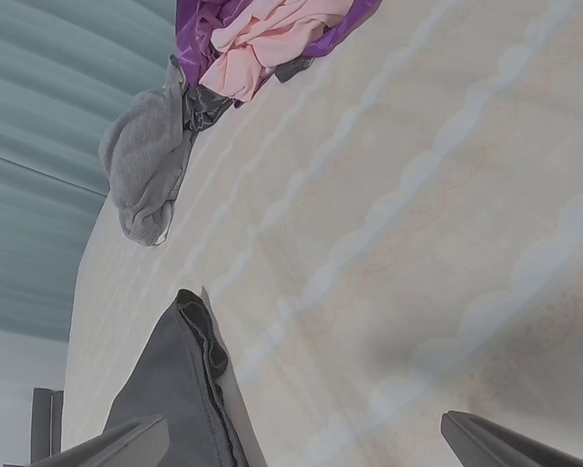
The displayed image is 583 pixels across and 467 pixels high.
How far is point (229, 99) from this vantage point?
409 mm

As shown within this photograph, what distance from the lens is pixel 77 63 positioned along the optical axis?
3.758ft

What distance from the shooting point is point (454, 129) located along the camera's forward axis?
14.4cm

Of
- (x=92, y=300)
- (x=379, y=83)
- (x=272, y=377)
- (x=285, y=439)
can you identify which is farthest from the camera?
(x=92, y=300)

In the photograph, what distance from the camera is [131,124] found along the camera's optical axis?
420 millimetres

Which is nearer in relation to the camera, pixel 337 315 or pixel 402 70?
pixel 337 315

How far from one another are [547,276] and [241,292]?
195mm

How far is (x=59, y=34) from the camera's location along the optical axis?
102.9 cm

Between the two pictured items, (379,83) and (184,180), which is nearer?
(379,83)

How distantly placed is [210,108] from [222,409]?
393 mm

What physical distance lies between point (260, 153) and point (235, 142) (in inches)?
2.68

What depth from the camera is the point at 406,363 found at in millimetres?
121

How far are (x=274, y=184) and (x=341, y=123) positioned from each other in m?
0.072

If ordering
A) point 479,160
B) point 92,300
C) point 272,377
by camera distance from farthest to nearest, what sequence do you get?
point 92,300 → point 272,377 → point 479,160

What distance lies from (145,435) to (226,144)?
327 mm

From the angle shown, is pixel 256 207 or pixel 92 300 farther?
pixel 92 300

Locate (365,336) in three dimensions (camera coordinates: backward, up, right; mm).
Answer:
(-141, -50, 37)

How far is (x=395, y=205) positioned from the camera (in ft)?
0.510

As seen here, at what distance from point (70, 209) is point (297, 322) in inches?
76.00

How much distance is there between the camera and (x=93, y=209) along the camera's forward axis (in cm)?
162.9

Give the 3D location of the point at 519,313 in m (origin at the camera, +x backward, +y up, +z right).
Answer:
(-0.095, -0.028, 0.088)

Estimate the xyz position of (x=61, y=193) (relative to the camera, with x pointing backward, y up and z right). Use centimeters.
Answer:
(-148.9, 26.4, -131.7)

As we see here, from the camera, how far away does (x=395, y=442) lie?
0.109 m
